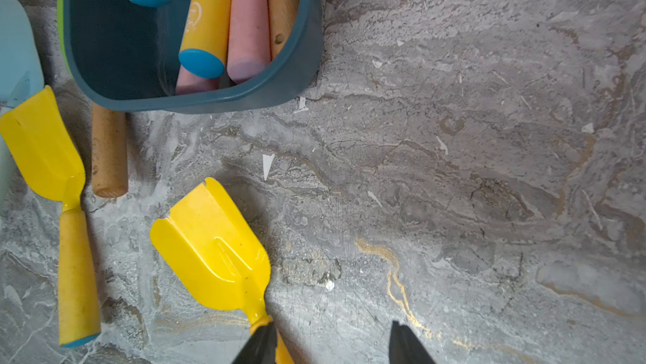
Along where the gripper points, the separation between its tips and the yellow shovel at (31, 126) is 17.8 centimeters.
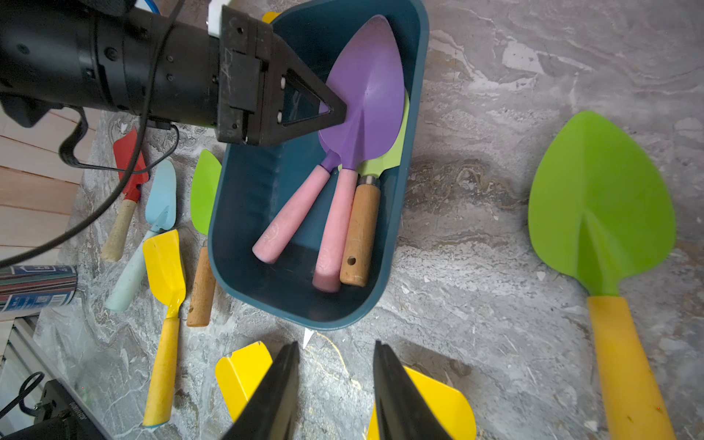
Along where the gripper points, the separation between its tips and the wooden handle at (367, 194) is 13.3 centimeters.
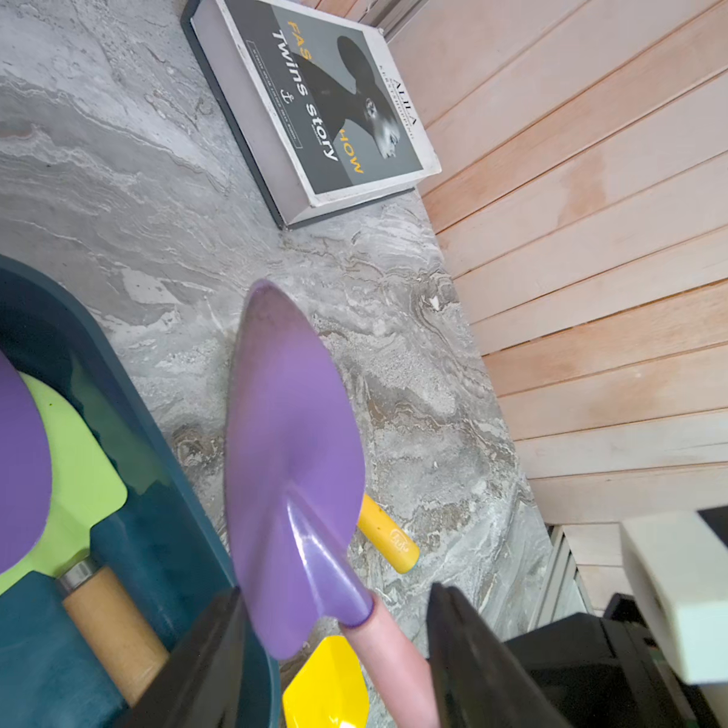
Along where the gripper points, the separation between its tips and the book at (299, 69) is 36.2 centimeters.
